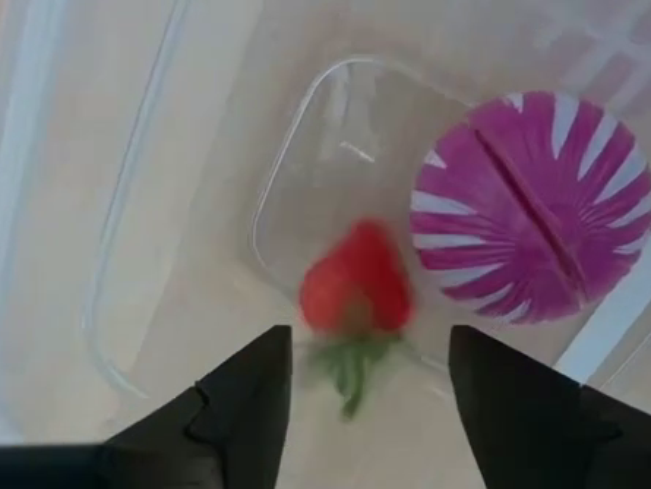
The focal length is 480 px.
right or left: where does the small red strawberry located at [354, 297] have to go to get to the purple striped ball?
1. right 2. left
1
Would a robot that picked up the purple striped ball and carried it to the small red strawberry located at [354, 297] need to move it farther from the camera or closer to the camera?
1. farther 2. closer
1
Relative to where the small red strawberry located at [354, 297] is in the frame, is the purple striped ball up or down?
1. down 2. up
2
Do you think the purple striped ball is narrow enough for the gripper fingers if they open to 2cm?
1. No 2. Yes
1
